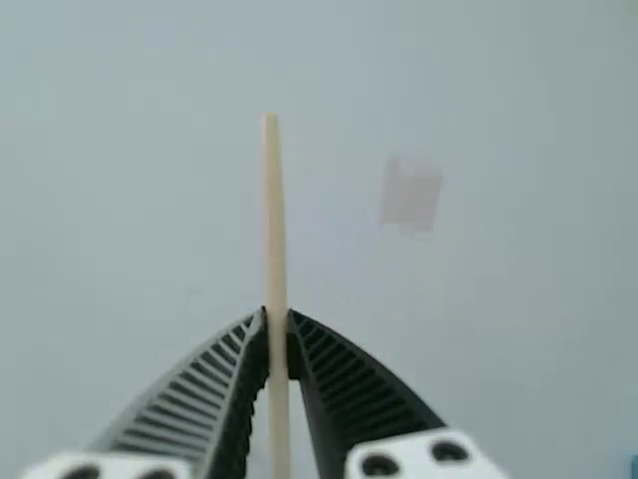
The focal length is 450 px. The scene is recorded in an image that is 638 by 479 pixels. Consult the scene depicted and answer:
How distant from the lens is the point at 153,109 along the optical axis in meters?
0.328

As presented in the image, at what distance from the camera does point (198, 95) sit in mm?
329

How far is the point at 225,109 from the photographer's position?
33.0 centimetres

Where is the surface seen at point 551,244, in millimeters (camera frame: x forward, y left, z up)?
(360, -190, -7)

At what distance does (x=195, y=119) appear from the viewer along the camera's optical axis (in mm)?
330

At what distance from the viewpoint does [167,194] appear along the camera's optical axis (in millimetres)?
335

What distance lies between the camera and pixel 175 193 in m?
0.335

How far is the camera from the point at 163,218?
336 millimetres

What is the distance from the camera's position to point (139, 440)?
0.078 meters

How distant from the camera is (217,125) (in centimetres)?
33.1

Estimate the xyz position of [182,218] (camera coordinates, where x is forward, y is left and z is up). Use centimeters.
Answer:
(33.6, 9.6, 1.4)
